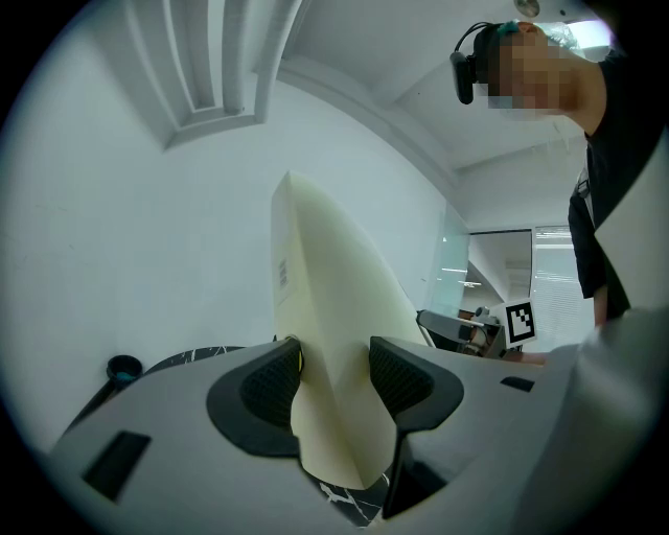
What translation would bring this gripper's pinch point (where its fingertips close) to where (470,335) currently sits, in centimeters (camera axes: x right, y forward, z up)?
(16.7, 4.7, -3.9)

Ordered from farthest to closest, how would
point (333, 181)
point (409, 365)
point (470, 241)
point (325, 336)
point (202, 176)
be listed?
point (470, 241) → point (333, 181) → point (202, 176) → point (325, 336) → point (409, 365)

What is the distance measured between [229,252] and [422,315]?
3.195ft

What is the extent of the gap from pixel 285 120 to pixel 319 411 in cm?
152.0

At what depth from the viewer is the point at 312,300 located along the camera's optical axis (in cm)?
10.1

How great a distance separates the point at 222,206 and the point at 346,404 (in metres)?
1.079

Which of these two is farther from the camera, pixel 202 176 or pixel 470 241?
pixel 470 241

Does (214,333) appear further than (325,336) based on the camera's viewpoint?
Yes

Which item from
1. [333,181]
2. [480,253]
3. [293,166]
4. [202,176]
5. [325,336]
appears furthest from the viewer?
[480,253]

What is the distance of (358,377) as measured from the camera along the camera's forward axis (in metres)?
0.089

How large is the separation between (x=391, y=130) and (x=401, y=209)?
4.015 ft

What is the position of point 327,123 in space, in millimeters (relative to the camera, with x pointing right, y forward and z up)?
(-68, 1084, 1207)

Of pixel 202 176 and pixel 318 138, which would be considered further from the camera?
pixel 318 138

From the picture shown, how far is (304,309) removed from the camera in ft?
0.331

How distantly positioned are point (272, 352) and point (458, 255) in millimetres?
2663

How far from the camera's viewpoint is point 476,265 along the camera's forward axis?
2.745m

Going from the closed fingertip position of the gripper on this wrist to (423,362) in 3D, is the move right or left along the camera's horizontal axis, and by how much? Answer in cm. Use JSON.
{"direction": "right", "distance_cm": 3.0}

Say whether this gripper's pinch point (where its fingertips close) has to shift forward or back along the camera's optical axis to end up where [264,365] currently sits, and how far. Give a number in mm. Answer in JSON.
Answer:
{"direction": "back", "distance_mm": 53}

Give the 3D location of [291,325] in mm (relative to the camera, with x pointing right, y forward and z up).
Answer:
(-31, 104, -43)

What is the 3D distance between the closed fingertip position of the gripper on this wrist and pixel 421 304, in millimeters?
1785

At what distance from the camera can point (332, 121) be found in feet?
3.622

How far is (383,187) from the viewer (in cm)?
132.6

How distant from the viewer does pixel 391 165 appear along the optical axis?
138.9cm

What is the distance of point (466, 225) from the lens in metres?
2.061

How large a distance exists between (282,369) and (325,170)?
1.263 m

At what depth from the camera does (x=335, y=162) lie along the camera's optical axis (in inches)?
43.79

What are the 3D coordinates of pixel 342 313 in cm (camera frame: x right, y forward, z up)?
(0.5, 10.4, -3.4)
